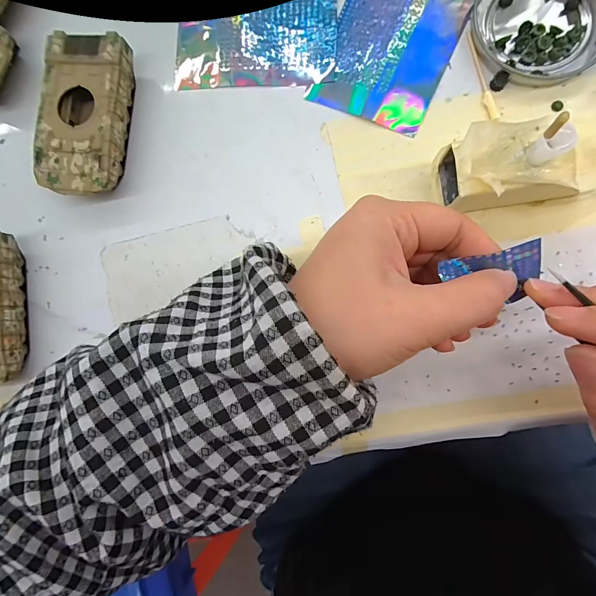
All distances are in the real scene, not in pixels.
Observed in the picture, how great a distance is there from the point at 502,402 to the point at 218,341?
16.8cm

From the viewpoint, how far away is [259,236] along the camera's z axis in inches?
8.45

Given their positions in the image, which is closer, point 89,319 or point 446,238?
point 446,238

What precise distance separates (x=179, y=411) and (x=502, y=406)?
0.578ft

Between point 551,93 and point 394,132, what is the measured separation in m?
0.092

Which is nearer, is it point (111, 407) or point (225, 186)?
point (111, 407)

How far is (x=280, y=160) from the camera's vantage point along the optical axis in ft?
0.708

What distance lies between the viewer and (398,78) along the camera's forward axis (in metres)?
0.207

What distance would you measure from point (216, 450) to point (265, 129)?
190 mm

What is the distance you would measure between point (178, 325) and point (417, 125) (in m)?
0.182

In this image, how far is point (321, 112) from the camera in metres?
0.213

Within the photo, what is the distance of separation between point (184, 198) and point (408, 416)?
19.6cm

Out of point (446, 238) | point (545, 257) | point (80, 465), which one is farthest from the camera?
point (545, 257)

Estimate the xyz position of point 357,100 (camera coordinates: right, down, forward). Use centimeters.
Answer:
(3.7, -12.2, 20.9)

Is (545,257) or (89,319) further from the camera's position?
(89,319)

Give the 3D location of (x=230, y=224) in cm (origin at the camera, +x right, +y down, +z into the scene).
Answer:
(-4.3, -4.7, 21.7)

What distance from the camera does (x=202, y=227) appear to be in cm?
21.9

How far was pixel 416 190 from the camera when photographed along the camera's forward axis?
0.672 feet

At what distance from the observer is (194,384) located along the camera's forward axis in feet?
0.397

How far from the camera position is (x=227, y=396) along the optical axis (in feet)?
0.395

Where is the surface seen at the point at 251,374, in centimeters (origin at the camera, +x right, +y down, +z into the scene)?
(-1.6, 2.6, 11.3)

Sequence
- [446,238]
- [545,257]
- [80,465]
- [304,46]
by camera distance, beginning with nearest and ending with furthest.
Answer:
[80,465], [446,238], [545,257], [304,46]

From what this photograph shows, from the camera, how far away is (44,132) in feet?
0.677
